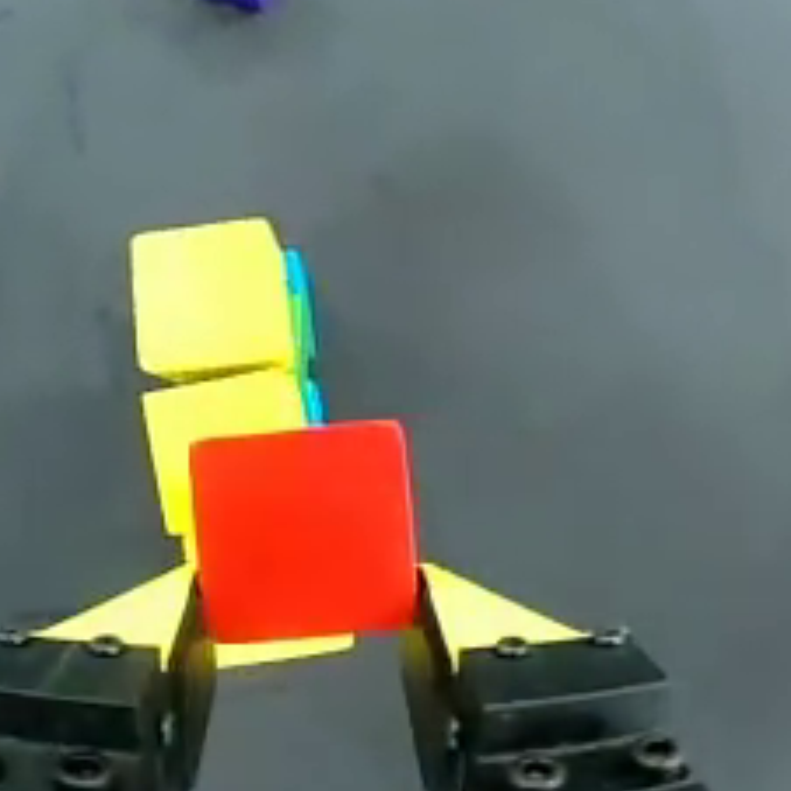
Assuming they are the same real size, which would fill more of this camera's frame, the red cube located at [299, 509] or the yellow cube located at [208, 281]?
the red cube
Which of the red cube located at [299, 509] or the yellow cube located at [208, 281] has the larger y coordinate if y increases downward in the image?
the red cube
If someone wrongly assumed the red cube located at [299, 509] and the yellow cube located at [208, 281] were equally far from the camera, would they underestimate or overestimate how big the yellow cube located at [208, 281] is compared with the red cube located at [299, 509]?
underestimate
